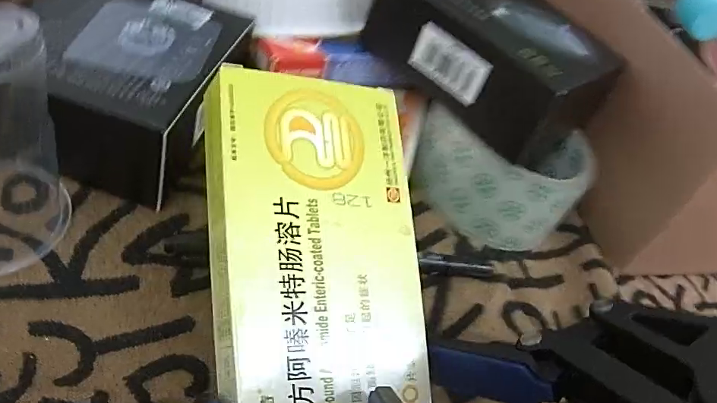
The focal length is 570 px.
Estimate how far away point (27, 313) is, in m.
0.18
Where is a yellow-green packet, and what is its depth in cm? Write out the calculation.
Position in the image: (313, 245)
Opposite edges: (210, 262), (415, 244)
Size in the image = √((415 − 210)² + (262 − 244)²) = 206 px
Actual size ≈ 6.4 cm
Distance = focal length × actual size ÷ size in the image = 570 × 6.4 ÷ 206 = 17.7 cm
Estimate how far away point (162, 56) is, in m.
0.22
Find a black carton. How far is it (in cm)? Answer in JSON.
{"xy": [478, 42], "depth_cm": 21.5}
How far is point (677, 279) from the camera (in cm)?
29.1
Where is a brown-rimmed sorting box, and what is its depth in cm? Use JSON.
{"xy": [696, 190], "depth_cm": 22.1}
